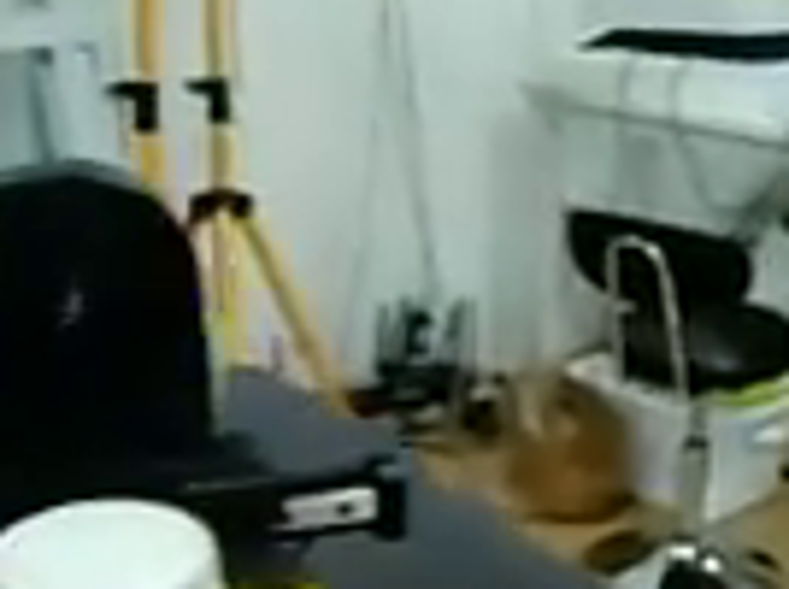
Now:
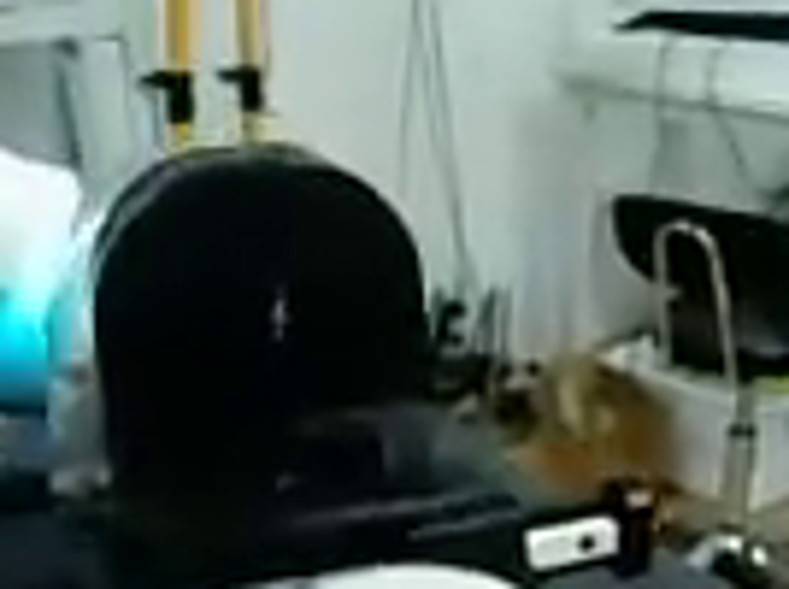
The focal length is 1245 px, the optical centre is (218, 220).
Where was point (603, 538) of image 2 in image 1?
[363, 505]
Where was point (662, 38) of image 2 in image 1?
[625, 56]
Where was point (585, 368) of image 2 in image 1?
[550, 379]
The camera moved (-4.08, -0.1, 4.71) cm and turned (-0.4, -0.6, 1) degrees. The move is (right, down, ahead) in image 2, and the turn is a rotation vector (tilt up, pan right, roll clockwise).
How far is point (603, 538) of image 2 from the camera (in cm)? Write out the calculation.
Match in image 1: (363, 505)
Lens distortion: too large to triangulate
Estimated depth ~ 24.5 cm
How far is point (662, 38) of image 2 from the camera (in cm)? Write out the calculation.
Match in image 1: (625, 56)
Lens distortion: too large to triangulate
Estimated depth ~ 227.1 cm
